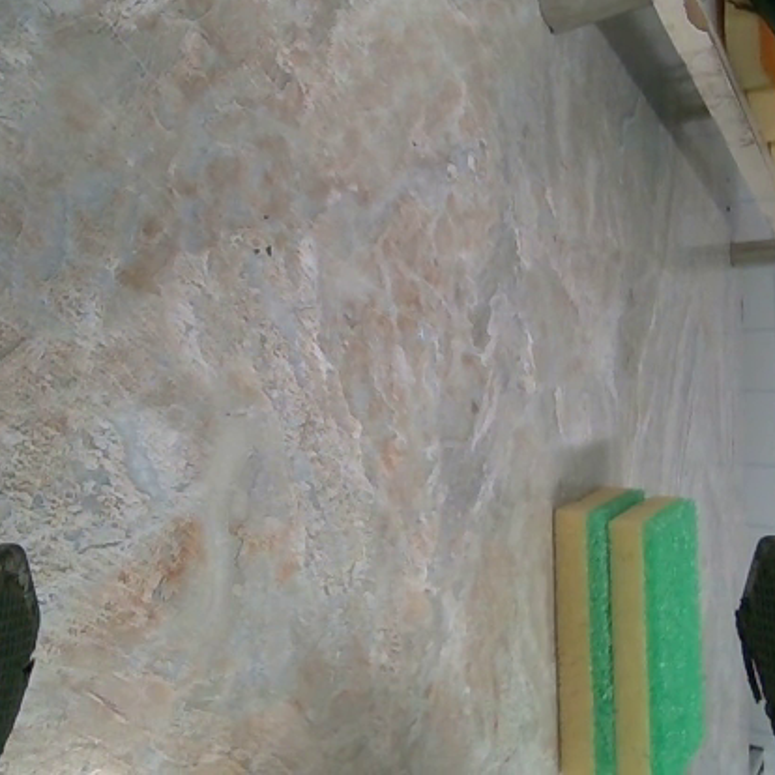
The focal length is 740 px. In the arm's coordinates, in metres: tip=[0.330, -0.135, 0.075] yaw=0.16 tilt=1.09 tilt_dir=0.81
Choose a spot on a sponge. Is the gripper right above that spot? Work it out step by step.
Sponge: pixel (581, 523)
Going straight down, the gripper lands at: (74, 530)
Gap right in the image ≈ 0.227 m
Gap up in the image ≈ -0.031 m
Image right, in the arm's axes = (cos(yaw), sin(yaw)) = (cos(0.16), sin(0.16)) = (0.987, 0.159)
Image up, in the arm's axes = (-sin(yaw), cos(yaw)) = (-0.159, 0.987)
Move = gap right × image right + gap up × image up = 0.227 × (0.987, 0.159) + (-0.031) × (-0.159, 0.987) = (0.229, 0.005) m
Target = tip + move = (0.330, -0.135) + (0.229, 0.005) = (0.559, -0.130) m
Length of the move = √(0.229² + 0.005²) = 0.229 m
Lined up (within 0.02 m)? 0.229 ≥ 0.02, so no
